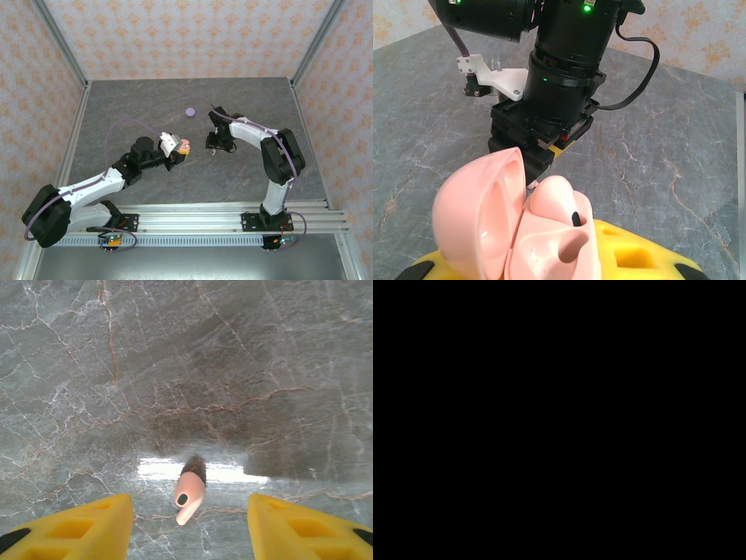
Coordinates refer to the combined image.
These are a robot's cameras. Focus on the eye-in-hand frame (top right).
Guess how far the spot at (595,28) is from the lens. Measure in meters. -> About 0.177 meters.
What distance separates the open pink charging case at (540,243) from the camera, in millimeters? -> About 63 millimeters.
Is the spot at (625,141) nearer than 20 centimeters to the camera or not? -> Nope.
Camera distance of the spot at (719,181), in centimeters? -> About 35.6 centimeters.
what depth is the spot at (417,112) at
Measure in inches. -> About 15.6 inches.
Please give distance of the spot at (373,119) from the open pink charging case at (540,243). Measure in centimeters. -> About 42.1 centimeters.
